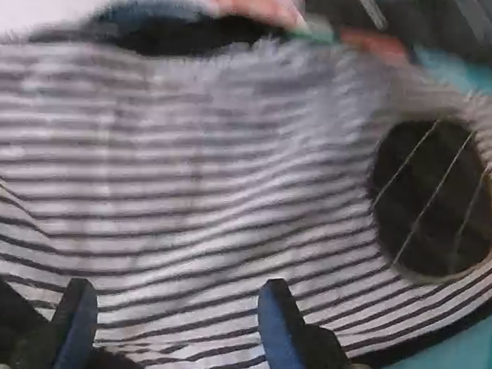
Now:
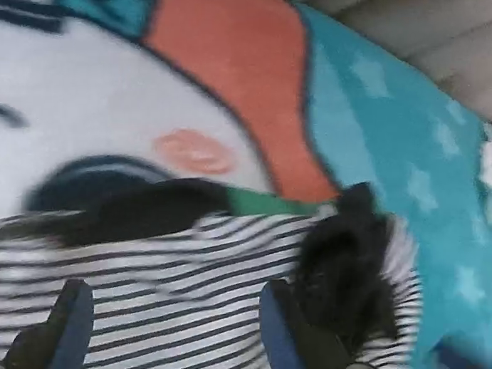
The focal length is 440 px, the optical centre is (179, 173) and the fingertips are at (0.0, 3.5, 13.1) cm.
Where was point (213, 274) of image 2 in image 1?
[271, 100]
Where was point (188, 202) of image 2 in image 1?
[239, 28]
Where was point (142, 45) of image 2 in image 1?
out of view
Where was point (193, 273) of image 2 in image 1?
[248, 98]
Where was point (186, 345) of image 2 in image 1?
[240, 175]
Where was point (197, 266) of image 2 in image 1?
[253, 89]
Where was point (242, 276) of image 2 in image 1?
[304, 104]
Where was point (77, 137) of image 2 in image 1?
out of view
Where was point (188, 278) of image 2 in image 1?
[243, 102]
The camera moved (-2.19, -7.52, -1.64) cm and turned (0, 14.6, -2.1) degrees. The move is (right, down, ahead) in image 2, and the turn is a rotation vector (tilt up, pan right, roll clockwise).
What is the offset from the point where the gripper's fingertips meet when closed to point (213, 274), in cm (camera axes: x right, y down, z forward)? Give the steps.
Match in image 1: (271, 100)
Lens distortion: small
Corrected for the turn = (271, 100) rotated by (0, -14.6, 2.1) degrees = (160, 103)
Disparity in y = 103 - 274 = -171 px
Pixels from centre = 103 - 173 = -70 px
Depth = (focal length * move down - pixels from centre * move ahead) / disparity = (440 * (-7.52) - (-70) * (-1.64)) / (-171) = (-3308.8 - 114.8) / (-171) = -3423.6 / (-171) = 20.0 cm
Right of the camera = (x - centre x) * depth / focal length = (213 - 179) * 20.0 / 440 = 1.5 cm
Down from the camera = (y - centre y) * depth / focal length = (274 - 173) * 20.0 / 440 = 4.6 cm
From the fingertips = (right, down, depth) - fingertips = (1.5, 4.6, 20.0) - (0.0, 3.5, 13.1) = (1.5, 1.1, 6.9) cm
Is that point where the fingertips would close? no
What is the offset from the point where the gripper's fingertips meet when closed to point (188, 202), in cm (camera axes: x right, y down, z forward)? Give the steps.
Match in image 1: (239, 28)
Lens distortion: small
Corrected for the turn = (239, 28) rotated by (0, -14.6, 2.1) degrees = (132, 29)
Disparity in y = 29 - 202 = -173 px
Pixels from centre = 29 - 173 = -144 px
Depth = (focal length * move down - pixels from centre * move ahead) / disparity = (440 * (-7.52) - (-144) * (-1.64)) / (-173) = (-3308.8 - 236.16) / (-173) = -3544.96 / (-173) = 20.5 cm
Right of the camera = (x - centre x) * depth / focal length = (188 - 179) * 20.5 / 440 = 0.4 cm
Down from the camera = (y - centre y) * depth / focal length = (202 - 173) * 20.5 / 440 = 1.4 cm
From the fingertips = (right, down, depth) - fingertips = (0.4, 1.4, 20.5) - (0.0, 3.5, 13.1) = (0.4, -2.1, 7.4) cm
Is that point where the fingertips would close? no
